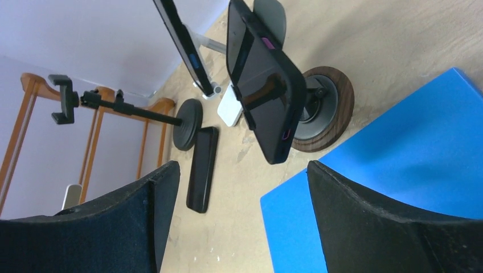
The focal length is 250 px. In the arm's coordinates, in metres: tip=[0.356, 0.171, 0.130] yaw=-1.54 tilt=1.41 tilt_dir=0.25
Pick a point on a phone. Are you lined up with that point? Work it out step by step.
Phone: at (207, 135)
Going straight down, the gripper lands at: (355, 188)
Error right in the picture: about -0.244 m
Error up in the picture: about 0.134 m
Picture right, in the arm's axes = (cos(yaw), sin(yaw)) = (cos(-1.54), sin(-1.54)) = (0.031, -1.000)
Picture up, in the arm's axes = (-sin(yaw), cos(yaw)) = (1.000, 0.031)
Move = error right * picture right + error up * picture up = -0.244 * (0.031, -1.000) + 0.134 * (1.000, 0.031) = (0.126, 0.248) m
Goal = tip + move = (0.356, 0.171) + (0.126, 0.248) = (0.482, 0.419) m
Distance to move = sqrt(0.126^2 + 0.248^2) = 0.278 m
Lined up (within 0.02 m)? 0.278 >= 0.02, so no
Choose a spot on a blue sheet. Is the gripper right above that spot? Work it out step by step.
Blue sheet: at (411, 156)
Going straight down, the gripper lands at: (355, 188)
Error right in the picture: about 0.051 m
Error up in the picture: about 0.012 m
Picture right, in the arm's axes = (cos(yaw), sin(yaw)) = (cos(-1.54), sin(-1.54)) = (0.031, -1.000)
Picture up, in the arm's axes = (-sin(yaw), cos(yaw)) = (1.000, 0.031)
Move = error right * picture right + error up * picture up = 0.051 * (0.031, -1.000) + 0.012 * (1.000, 0.031) = (0.014, -0.051) m
Goal = tip + move = (0.356, 0.171) + (0.014, -0.051) = (0.370, 0.120) m
Distance to move = sqrt(0.014^2 + (-0.051)^2) = 0.053 m
Lined up (within 0.02 m)? 0.053 >= 0.02, so no
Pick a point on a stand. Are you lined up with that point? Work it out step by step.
Stand: at (187, 121)
Going straight down, the gripper lands at: (355, 188)
Error right in the picture: about -0.313 m
Error up in the picture: about 0.185 m
Picture right, in the arm's axes = (cos(yaw), sin(yaw)) = (cos(-1.54), sin(-1.54)) = (0.031, -1.000)
Picture up, in the arm's axes = (-sin(yaw), cos(yaw)) = (1.000, 0.031)
Move = error right * picture right + error up * picture up = -0.313 * (0.031, -1.000) + 0.185 * (1.000, 0.031) = (0.175, 0.319) m
Goal = tip + move = (0.356, 0.171) + (0.175, 0.319) = (0.531, 0.490) m
Distance to move = sqrt(0.175^2 + 0.319^2) = 0.364 m
Lined up (within 0.02 m)? 0.364 >= 0.02, so no
